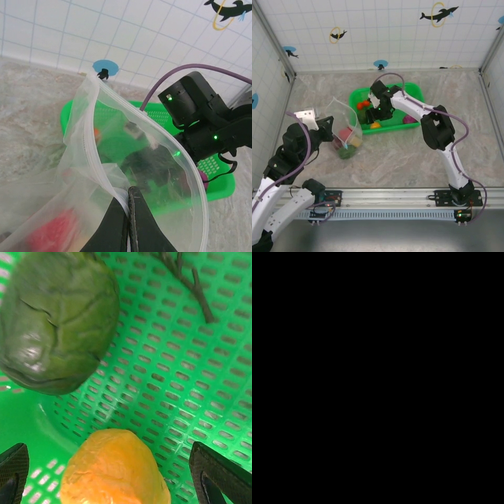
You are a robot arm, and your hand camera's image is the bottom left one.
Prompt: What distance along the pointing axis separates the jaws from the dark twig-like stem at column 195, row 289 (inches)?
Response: approximately 1.6 inches

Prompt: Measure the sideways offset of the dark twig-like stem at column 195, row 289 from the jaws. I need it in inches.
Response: right 1.7 inches

